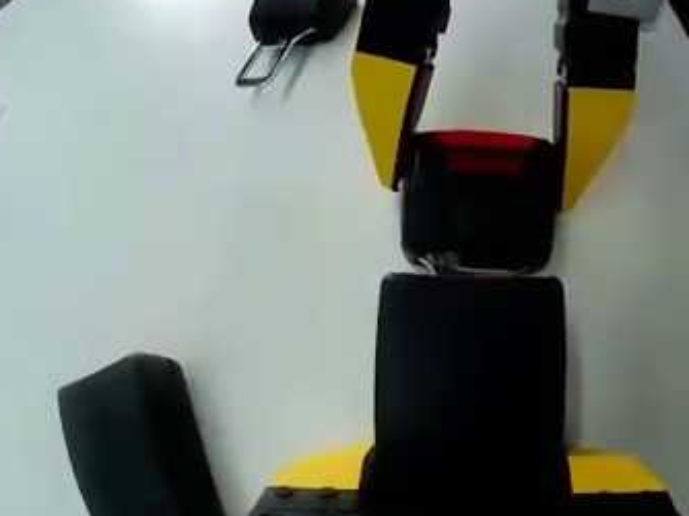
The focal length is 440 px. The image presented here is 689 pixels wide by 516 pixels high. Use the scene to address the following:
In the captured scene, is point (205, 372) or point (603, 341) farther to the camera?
point (205, 372)

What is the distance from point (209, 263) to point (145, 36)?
20.0 centimetres

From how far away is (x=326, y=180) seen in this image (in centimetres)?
17.0

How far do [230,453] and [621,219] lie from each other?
0.163m

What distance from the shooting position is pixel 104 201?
7.87 inches

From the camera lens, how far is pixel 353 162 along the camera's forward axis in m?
0.170

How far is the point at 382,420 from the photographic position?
0.342ft

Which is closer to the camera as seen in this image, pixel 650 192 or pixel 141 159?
pixel 650 192

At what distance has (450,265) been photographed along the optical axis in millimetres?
132

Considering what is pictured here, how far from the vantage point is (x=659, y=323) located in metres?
0.117

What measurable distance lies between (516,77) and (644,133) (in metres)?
0.062

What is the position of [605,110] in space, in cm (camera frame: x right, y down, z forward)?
(7.5, -4.5, 10.7)

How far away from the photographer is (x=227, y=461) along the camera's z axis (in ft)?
0.452

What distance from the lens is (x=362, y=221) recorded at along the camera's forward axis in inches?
6.25

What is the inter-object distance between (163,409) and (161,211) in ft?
0.298

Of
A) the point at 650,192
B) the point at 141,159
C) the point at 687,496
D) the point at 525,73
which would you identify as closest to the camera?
the point at 687,496

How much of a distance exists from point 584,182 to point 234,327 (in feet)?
0.434

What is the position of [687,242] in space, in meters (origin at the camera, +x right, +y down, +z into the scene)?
(0.124, -0.005, 0.123)

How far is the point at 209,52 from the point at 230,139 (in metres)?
0.077

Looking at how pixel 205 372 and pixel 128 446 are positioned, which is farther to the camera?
pixel 205 372

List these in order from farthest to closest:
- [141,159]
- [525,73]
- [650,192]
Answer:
[141,159], [525,73], [650,192]

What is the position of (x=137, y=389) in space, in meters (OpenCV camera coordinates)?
(-0.069, 0.041, 0.126)

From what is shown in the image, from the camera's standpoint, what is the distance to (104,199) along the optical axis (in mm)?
201
